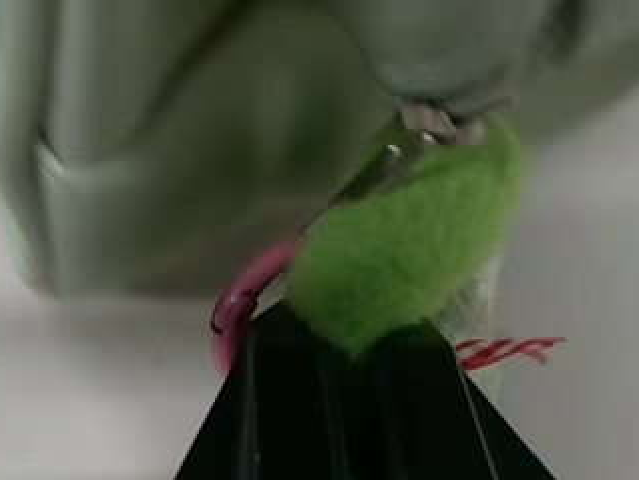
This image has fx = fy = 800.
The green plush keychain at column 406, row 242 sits 7.4 cm from the camera.
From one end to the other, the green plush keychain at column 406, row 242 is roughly 2.5 cm.
